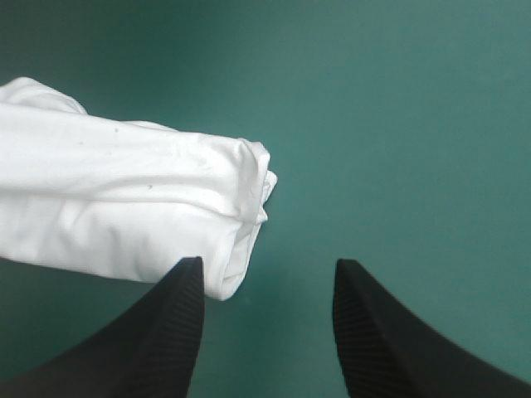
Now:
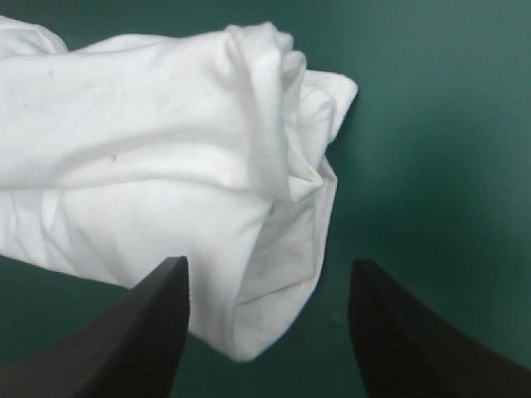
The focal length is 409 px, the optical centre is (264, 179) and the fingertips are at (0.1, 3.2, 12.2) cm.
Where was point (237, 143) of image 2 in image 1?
[229, 193]
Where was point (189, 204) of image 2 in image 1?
[197, 218]
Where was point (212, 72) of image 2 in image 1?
[230, 156]
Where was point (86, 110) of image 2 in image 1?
[146, 157]
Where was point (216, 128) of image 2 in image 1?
[223, 182]
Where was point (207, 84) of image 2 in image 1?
[226, 160]
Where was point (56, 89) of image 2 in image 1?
[118, 140]
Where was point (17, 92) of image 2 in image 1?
[75, 134]
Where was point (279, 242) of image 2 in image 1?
[232, 250]
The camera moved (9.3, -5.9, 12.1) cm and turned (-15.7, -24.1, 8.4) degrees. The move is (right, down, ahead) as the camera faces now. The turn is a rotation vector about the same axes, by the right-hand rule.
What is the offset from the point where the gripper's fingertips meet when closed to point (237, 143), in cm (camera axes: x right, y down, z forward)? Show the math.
In image 1: (229, 193)
Lens distortion: small
Corrected for the turn = (229, 193) rotated by (15.7, 24.1, -8.4) degrees = (402, 67)
Disparity in x = 402 − 237 = 165 px
Pixels from centre = 402 − 264 = 138 px
Depth = (focal length × move right − pixels from centre × move ahead) / disparity = (409 × 9.3 − 138 × 12.1) / 165 = (3803.7 − 1669.8) / 165 = 2133.9 / 165 = 12.9 cm
Right of the camera = (x − centre x) × depth / focal length = (237 − 264) × 12.9 / 409 = -0.9 cm
Down from the camera = (y − centre y) × depth / focal length = (143 − 179) × 12.9 / 409 = -1.1 cm
Offset = (right, down, depth) − fingertips = (-0.9, -1.1, 12.9) − (0.1, 3.2, 12.2) = (-1.0, -4.3, 0.7) cm
Would closing now pinch that exact spot? no
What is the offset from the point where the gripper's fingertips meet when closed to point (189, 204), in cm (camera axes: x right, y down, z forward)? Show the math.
In image 1: (197, 218)
Lens distortion: small
Corrected for the turn = (197, 218) rotated by (15.7, 24.1, -8.4) degrees = (371, 100)
Disparity in x = 371 − 189 = 182 px
Pixels from centre = 371 − 264 = 107 px
Depth = (focal length × move right − pixels from centre × move ahead) / disparity = (409 × 9.3 − 107 × 12.1) / 182 = (3803.7 − 1294.7) / 182 = 2509 / 182 = 13.8 cm
Right of the camera = (x − centre x) × depth / focal length = (189 − 264) × 13.8 / 409 = -2.5 cm
Down from the camera = (y − centre y) × depth / focal length = (204 − 179) × 13.8 / 409 = 0.8 cm
Offset = (right, down, depth) − fingertips = (-2.5, 0.8, 13.8) − (0.1, 3.2, 12.2) = (-2.6, -2.4, 1.6) cm
Would closing now pinch that exact spot? no
